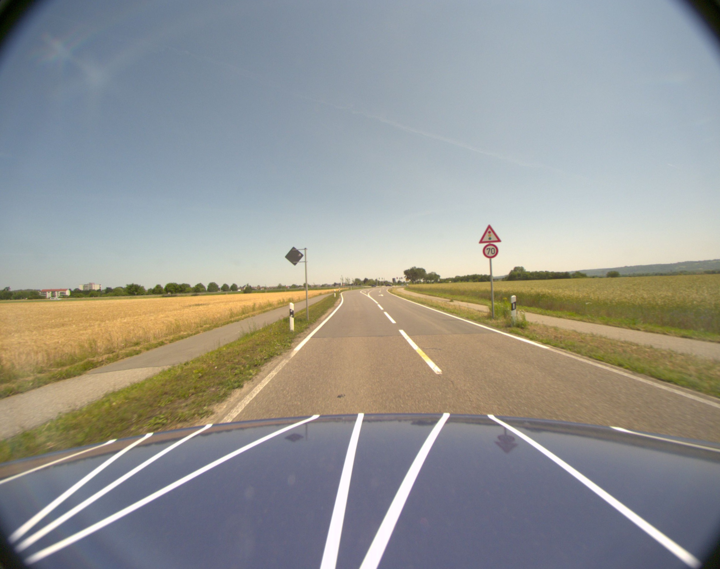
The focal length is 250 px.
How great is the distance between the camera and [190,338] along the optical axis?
1187cm

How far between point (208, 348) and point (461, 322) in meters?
9.96

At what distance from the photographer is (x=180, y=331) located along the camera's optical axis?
42.0ft

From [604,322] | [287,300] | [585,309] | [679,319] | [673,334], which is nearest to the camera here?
[673,334]

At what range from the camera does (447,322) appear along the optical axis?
1072 cm

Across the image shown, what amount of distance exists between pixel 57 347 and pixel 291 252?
7.98 m

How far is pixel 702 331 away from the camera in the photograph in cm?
868

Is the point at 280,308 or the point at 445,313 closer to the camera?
the point at 445,313

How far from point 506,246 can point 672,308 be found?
6.78 m

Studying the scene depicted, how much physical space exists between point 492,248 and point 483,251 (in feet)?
1.11

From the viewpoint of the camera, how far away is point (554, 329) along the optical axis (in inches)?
398

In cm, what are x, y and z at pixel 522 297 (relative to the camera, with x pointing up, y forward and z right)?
(-73, 1846, 1175)

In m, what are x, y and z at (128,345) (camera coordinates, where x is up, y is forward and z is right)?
(-2.30, 9.97, -9.18)

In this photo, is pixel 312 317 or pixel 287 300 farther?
pixel 287 300

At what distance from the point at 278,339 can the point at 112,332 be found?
27.0 ft

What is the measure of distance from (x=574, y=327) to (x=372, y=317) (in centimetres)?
847

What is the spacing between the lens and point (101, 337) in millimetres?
9546

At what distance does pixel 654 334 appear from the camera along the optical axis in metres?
8.68

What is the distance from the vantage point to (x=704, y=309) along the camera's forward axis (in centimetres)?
912

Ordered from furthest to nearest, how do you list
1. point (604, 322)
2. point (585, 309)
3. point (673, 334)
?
point (585, 309) → point (604, 322) → point (673, 334)

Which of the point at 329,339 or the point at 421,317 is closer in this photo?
the point at 329,339

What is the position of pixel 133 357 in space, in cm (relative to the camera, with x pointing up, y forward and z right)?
(-241, 865, -780)

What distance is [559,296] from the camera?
15.3m
